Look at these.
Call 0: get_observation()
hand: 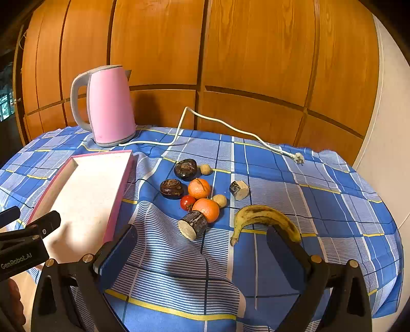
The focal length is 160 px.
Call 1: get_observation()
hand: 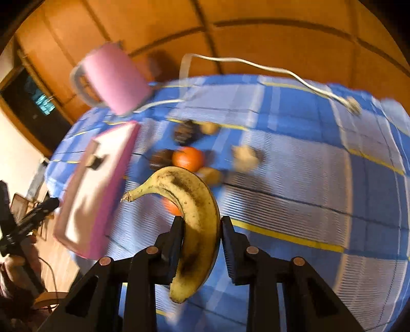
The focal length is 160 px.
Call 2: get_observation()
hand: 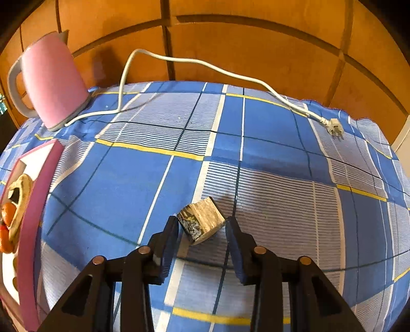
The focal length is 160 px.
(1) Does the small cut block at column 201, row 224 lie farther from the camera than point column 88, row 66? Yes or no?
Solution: No.
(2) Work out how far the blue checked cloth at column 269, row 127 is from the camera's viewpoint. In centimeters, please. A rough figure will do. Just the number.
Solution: 20
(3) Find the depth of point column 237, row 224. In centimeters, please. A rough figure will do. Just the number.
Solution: 11
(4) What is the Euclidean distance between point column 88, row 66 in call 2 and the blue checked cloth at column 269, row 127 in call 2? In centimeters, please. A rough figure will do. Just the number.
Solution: 51
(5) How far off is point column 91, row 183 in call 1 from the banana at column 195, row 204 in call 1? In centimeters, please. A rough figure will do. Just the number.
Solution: 32
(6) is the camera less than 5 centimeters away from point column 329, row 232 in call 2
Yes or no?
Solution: No.
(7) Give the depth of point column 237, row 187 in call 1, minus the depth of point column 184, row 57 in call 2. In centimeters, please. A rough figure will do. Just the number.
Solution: -7
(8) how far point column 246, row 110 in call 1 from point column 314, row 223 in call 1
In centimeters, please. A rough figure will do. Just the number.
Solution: 22
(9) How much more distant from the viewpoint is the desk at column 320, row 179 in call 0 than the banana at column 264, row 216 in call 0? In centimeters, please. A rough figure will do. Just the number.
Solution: 13
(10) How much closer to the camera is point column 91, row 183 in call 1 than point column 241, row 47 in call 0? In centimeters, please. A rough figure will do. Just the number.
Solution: 5
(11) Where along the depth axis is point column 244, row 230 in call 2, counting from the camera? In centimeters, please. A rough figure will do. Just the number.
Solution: 13
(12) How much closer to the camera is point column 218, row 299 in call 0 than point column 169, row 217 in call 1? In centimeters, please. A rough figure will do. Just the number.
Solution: 7
